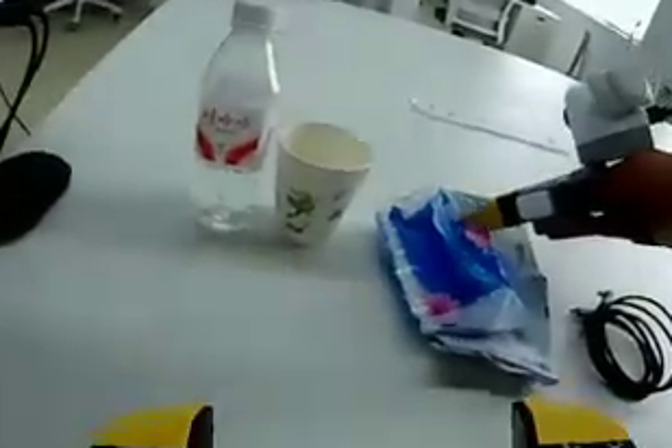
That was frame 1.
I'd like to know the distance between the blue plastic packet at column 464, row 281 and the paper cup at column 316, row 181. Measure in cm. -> 13.2 centimetres
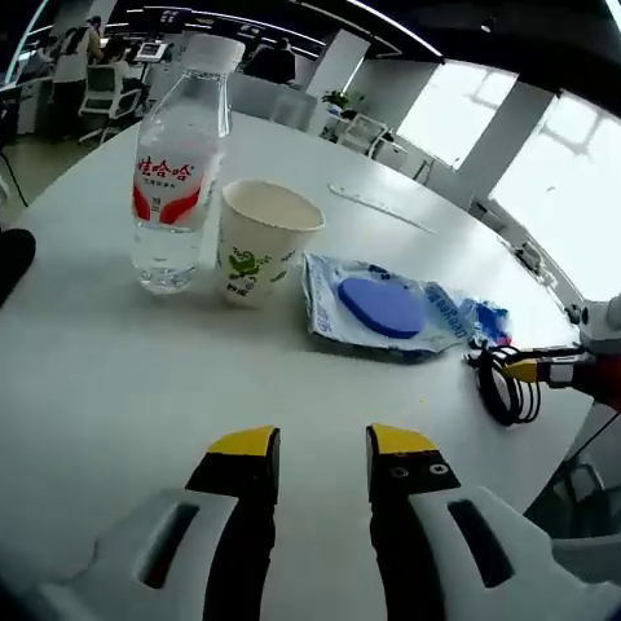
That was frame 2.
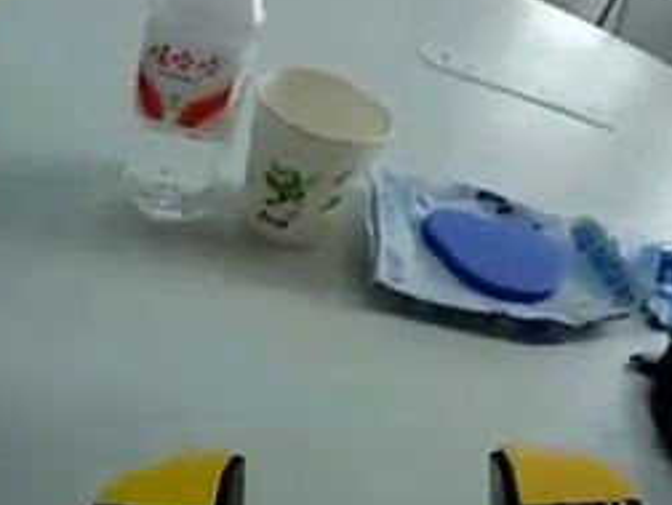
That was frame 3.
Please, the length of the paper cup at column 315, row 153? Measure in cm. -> 9.6 centimetres
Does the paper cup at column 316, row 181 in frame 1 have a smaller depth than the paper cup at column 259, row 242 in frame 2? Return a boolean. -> False
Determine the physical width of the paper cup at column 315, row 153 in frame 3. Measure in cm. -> 6.2 centimetres
